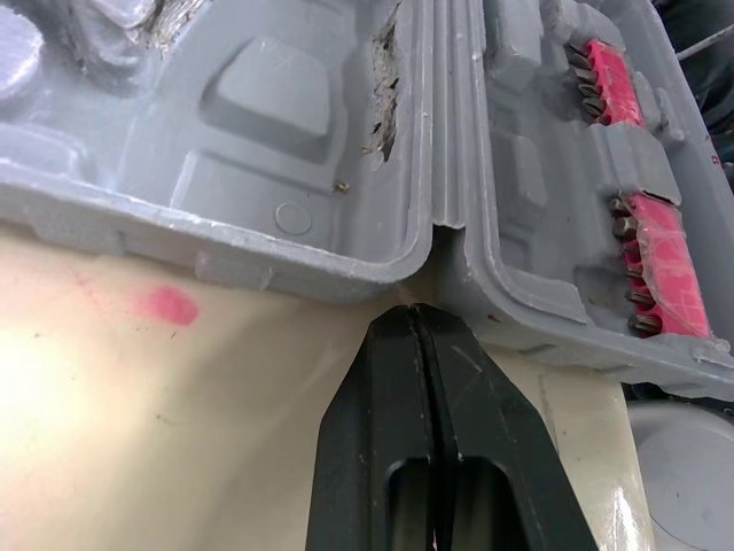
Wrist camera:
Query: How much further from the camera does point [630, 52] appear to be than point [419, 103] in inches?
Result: 4.0 in
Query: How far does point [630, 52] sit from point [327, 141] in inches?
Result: 6.8 in
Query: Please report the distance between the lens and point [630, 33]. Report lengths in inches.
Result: 7.9 in
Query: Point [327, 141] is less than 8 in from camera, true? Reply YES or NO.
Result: YES
